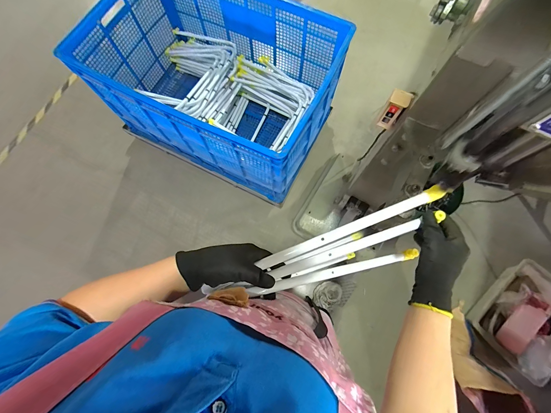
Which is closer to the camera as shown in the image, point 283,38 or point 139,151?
point 283,38

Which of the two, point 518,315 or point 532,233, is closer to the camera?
point 518,315

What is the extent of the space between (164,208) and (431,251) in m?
1.407

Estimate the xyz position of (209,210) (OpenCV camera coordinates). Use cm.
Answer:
(-38.0, 2.1, 145.7)

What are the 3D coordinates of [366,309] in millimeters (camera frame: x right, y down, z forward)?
(469, 535, 1316)

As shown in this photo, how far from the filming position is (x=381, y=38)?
187.4cm

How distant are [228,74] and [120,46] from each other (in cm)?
50.4

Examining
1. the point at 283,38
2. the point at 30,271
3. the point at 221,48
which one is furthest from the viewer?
the point at 30,271

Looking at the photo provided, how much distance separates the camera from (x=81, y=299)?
1.088 feet

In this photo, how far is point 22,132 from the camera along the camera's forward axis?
1540 millimetres

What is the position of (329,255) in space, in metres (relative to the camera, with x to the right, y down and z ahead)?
(0.088, 0.079, 0.412)

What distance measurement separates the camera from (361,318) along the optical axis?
1.315 m

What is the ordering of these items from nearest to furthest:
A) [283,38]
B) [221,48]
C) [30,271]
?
[283,38], [221,48], [30,271]

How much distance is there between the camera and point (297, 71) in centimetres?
133.7

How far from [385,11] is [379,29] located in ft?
0.365

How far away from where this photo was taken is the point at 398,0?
1.757 meters

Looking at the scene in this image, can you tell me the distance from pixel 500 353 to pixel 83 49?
2.265 m

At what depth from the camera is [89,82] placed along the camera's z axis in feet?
3.496

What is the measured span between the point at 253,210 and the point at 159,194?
56.1 cm

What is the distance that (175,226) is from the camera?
1.463 metres

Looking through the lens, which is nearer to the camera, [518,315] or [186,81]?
[518,315]

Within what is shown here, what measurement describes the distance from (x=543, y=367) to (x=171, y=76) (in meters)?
2.391

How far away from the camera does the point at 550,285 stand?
4.285 ft
